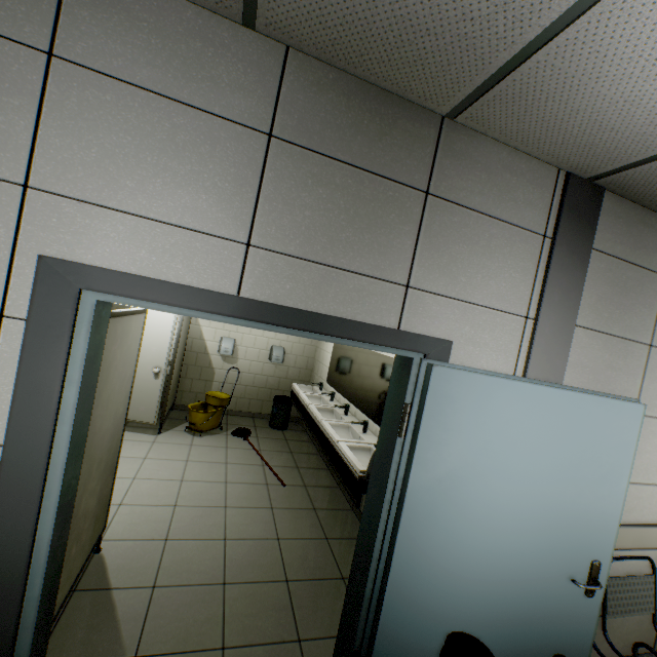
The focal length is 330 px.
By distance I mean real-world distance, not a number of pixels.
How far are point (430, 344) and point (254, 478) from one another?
3.42 meters

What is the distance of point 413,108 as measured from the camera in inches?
64.1

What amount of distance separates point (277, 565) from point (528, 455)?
90.7 inches

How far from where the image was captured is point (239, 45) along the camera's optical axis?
138 cm

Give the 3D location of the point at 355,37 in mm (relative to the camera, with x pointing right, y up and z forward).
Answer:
(108, 1158, 1308)

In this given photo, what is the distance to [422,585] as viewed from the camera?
1.73 metres

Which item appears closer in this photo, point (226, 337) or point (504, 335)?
point (504, 335)

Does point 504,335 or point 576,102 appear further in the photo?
point 504,335

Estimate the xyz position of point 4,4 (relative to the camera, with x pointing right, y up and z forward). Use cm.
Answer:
(-114, 114, 116)

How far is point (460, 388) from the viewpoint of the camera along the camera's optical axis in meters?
1.71

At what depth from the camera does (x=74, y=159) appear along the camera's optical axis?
125 centimetres

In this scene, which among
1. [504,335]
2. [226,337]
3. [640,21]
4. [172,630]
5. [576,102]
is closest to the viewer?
[640,21]

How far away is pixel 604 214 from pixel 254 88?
216cm

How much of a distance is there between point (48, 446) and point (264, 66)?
1.79 meters

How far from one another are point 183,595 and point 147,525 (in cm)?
89

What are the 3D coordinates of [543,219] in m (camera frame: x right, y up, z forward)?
(1.26, 0.64, 1.92)

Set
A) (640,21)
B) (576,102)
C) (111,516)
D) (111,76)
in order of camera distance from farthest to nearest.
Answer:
1. (111,516)
2. (576,102)
3. (111,76)
4. (640,21)

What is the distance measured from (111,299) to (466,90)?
69.5 inches

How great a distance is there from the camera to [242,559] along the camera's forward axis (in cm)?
283

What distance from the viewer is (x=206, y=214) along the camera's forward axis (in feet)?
4.58

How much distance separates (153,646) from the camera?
201 centimetres

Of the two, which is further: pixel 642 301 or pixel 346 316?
pixel 642 301

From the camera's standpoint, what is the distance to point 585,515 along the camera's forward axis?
6.33 ft
